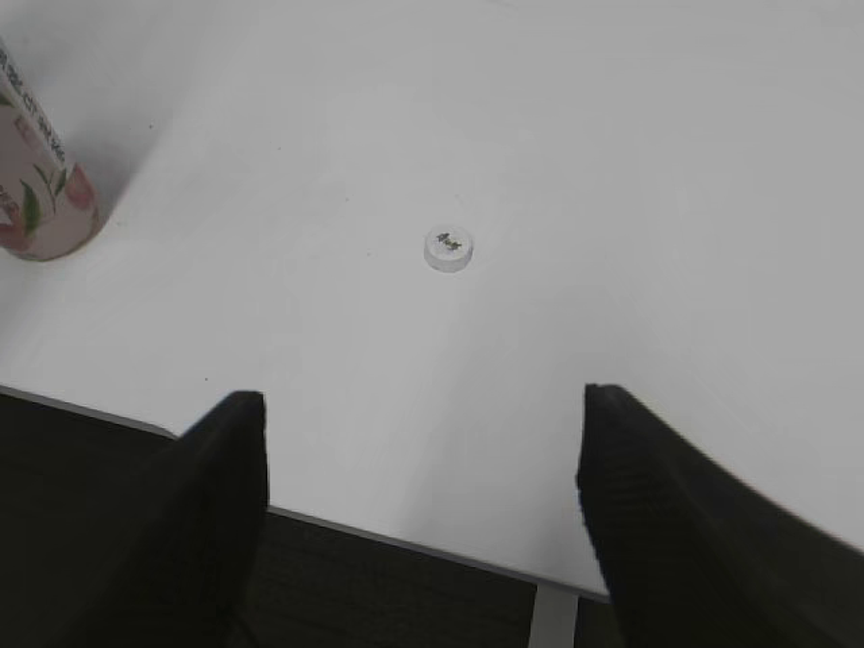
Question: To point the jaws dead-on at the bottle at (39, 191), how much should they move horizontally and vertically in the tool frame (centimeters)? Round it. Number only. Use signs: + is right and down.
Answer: -21, 3

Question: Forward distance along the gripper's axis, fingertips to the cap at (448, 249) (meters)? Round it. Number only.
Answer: 0.30

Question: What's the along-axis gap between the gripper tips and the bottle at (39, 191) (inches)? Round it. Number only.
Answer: 11

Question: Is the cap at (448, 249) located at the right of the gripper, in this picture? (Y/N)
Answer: Y

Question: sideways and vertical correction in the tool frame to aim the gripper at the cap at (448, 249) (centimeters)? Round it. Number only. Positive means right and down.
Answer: 2, 7

